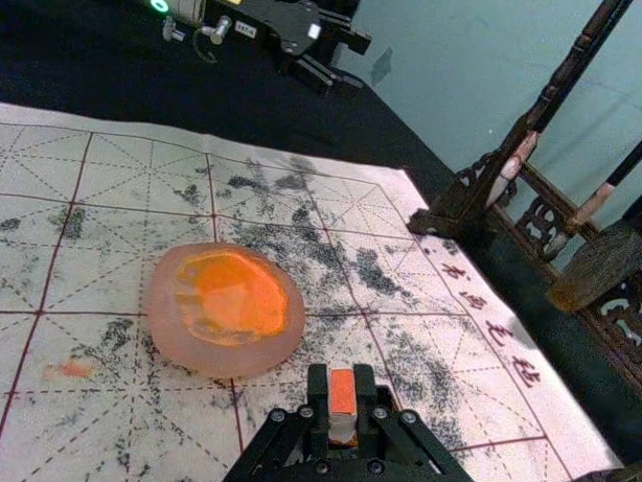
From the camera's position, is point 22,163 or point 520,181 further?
point 520,181

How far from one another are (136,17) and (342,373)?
72.8cm

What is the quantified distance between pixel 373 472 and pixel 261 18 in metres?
0.35

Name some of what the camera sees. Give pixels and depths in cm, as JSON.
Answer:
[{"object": "small orange-ended block", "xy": [343, 393], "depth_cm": 14.2}]

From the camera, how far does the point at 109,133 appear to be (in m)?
0.37

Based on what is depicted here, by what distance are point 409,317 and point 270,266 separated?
11.3 centimetres

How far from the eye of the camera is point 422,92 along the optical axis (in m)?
0.68

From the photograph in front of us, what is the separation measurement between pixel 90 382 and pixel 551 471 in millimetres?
264

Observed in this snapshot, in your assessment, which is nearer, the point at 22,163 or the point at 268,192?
the point at 22,163

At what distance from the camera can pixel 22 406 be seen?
0.18 meters

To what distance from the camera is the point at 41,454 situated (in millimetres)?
169

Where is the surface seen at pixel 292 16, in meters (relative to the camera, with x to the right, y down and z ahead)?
(-0.025, -0.198, 0.361)

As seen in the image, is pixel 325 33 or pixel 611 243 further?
pixel 325 33

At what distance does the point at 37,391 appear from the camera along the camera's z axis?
0.614 ft

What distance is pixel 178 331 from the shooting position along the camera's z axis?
0.22 metres

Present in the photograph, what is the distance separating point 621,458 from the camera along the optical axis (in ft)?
0.88

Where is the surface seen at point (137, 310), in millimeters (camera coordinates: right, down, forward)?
(-107, 40, 240)

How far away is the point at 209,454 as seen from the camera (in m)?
0.19
